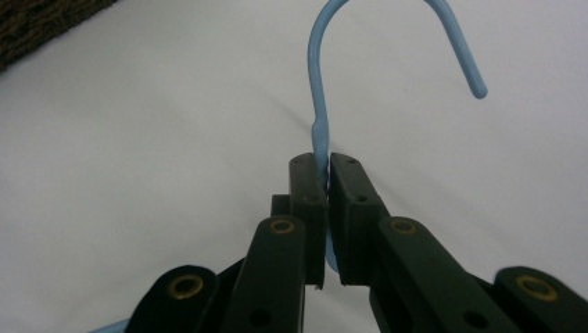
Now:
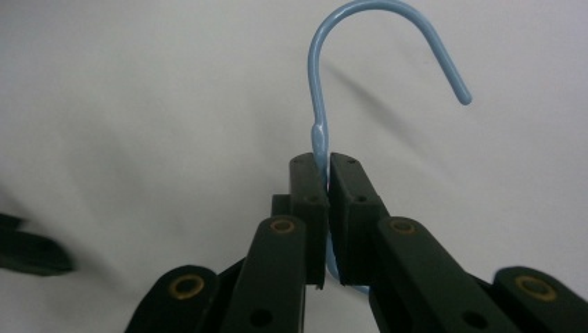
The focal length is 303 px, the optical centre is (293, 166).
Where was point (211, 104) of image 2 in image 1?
[234, 125]
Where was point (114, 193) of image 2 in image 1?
[158, 193]
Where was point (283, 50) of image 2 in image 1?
[291, 83]
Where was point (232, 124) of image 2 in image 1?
[250, 140]
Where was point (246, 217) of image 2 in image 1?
[261, 211]
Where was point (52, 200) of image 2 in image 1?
[110, 198]
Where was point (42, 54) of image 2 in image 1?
[106, 88]
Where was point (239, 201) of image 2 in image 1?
[255, 199]
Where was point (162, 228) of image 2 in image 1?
[195, 220]
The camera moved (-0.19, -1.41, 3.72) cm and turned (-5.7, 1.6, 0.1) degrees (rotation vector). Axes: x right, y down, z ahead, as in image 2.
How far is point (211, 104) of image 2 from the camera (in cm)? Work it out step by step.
In image 1: (234, 125)
Lens distortion: small
With the camera's turn undone = (234, 125) rotated by (5.7, -1.6, -0.1) degrees = (224, 94)
Parallax in x = 224 − 211 = 13 px
Pixels from centre = 224 − 293 = -69 px
Depth = (focal length × move right − pixels from centre × move ahead) ÷ parallax = (303 × (-0.19) − (-69) × 3.72) ÷ 13 = (-57.57 − (-256.68)) ÷ 13 = 199.11 ÷ 13 = 15.3 cm
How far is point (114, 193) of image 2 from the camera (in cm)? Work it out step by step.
In image 1: (158, 193)
Lens distortion: small
With the camera's turn undone = (158, 193) rotated by (5.7, -1.6, -0.1) degrees = (148, 163)
Parallax in x = 148 − 114 = 34 px
Pixels from centre = 148 − 293 = -145 px
Depth = (focal length × move right − pixels from centre × move ahead) ÷ parallax = (303 × (-0.19) − (-145) × 3.72) ÷ 34 = (-57.57 − (-539.4)) ÷ 34 = 481.83 ÷ 34 = 14.2 cm
